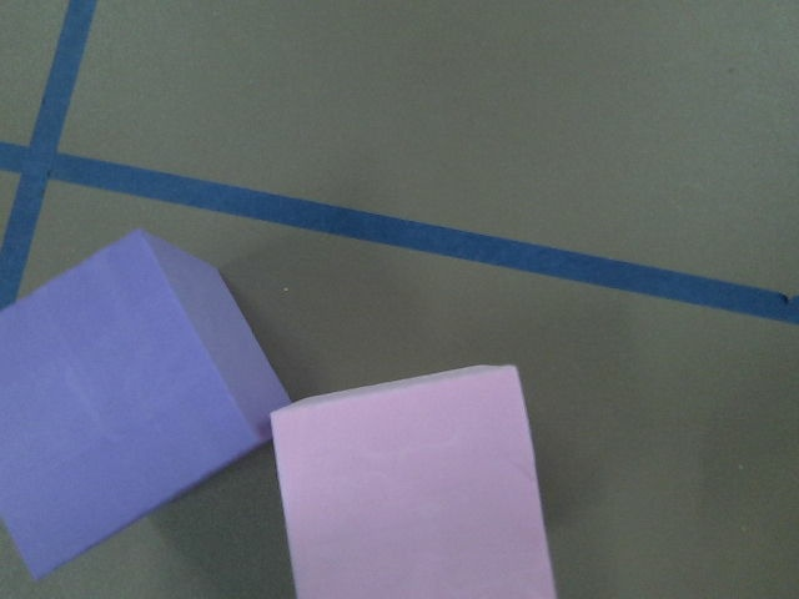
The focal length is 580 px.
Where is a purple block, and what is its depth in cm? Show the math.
Location: (140, 383)
Endpoints: (43, 287), (170, 497)
Size in pixels = √((170 - 43)² + (497 - 287)²) = 245 px
True size ≈ 6.0 cm
Distance from the camera = focal length · true size / size in pixels = 580 · 6.0 / 245 = 14.2 cm
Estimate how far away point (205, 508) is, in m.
0.20
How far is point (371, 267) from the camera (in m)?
0.20
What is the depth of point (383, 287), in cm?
20.3
